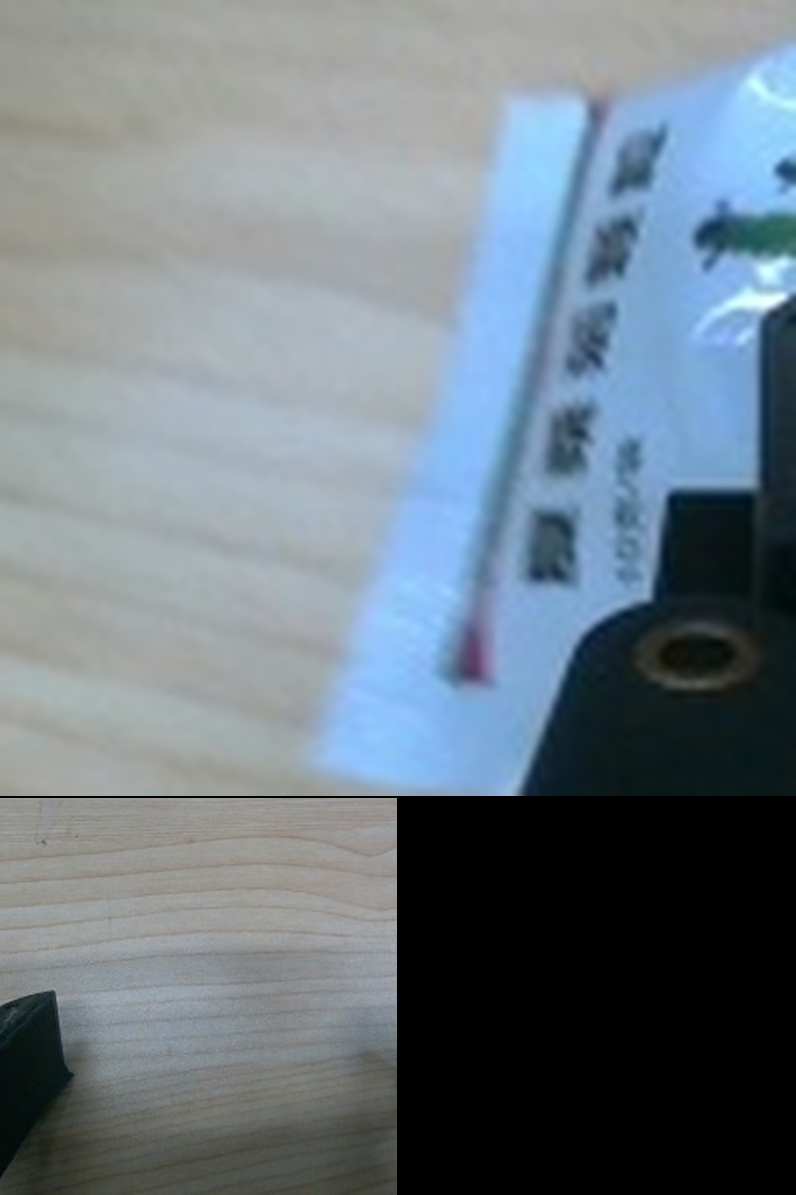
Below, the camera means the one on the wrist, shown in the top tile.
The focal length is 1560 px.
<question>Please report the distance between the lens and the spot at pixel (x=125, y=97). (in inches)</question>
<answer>about 7.3 in</answer>
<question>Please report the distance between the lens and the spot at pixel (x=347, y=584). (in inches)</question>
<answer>about 5.9 in</answer>
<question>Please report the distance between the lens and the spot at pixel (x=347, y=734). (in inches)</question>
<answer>about 5.7 in</answer>
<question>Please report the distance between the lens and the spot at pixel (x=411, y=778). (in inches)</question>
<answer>about 5.5 in</answer>
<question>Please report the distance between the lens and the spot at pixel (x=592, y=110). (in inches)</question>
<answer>about 6.6 in</answer>
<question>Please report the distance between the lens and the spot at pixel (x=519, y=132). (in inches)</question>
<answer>about 6.6 in</answer>
